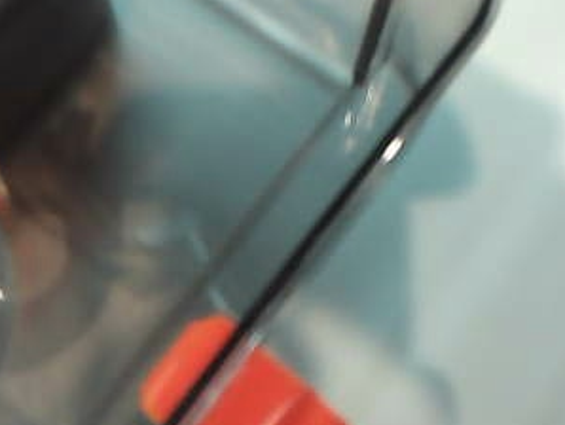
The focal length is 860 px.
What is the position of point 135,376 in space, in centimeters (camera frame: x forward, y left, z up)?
(18.2, 3.1, -3.4)

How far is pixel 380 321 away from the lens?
0.189 meters

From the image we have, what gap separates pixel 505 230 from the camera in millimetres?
198

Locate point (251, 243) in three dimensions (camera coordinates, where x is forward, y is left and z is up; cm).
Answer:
(19.2, 0.7, -0.7)

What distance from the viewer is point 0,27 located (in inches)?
6.24

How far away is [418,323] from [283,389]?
90mm

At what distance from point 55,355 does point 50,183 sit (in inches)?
1.53

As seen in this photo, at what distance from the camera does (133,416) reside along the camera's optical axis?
0.179 metres

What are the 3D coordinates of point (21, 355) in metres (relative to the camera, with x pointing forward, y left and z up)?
(0.181, 0.055, -0.030)

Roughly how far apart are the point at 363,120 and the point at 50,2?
0.077 metres

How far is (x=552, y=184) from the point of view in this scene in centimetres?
20.2

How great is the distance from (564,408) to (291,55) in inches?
3.95

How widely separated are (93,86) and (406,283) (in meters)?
0.086

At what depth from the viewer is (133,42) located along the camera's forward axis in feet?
0.678

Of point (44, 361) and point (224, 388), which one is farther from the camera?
point (44, 361)

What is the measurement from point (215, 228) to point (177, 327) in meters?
0.023

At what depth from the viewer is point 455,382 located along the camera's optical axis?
0.186 meters

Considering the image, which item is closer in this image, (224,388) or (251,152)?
(224,388)

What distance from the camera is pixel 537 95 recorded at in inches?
8.23

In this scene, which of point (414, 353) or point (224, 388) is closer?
point (224, 388)

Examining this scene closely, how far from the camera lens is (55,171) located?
19.5 centimetres
